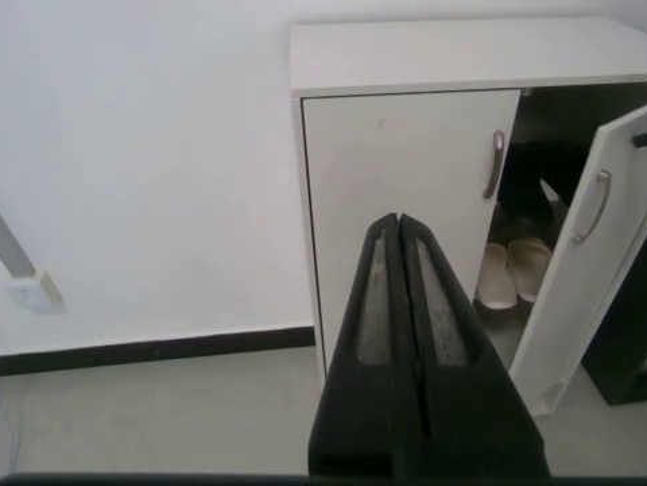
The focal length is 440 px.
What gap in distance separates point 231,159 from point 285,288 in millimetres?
304

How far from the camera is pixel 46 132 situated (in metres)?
0.681

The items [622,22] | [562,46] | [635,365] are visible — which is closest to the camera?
[562,46]

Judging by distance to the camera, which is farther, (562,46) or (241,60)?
(241,60)

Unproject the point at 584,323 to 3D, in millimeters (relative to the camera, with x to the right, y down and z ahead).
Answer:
(405, 124, 647)

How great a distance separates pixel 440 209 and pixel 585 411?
2.237ft

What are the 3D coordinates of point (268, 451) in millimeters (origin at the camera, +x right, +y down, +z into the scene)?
(-103, 401, 854)

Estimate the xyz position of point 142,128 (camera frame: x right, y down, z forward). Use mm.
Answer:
(-269, -171, 686)

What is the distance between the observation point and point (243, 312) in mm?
952

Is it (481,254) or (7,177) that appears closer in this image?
(481,254)

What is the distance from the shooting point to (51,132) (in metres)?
0.682

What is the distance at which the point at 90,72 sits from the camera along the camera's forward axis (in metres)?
0.631

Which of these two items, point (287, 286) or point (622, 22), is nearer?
point (622, 22)

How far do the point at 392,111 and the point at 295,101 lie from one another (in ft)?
0.305

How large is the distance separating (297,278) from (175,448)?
0.401m

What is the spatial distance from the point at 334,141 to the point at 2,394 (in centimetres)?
97.5

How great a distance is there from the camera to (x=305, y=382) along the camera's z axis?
956 millimetres

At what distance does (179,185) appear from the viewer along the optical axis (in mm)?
751

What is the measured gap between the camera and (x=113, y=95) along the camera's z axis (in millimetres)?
652

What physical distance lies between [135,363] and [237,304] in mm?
287

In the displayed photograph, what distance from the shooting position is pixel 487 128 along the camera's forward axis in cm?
44.1

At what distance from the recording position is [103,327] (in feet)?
3.114

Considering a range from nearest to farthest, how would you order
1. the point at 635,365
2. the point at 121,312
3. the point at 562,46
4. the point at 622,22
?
the point at 562,46 < the point at 622,22 < the point at 635,365 < the point at 121,312
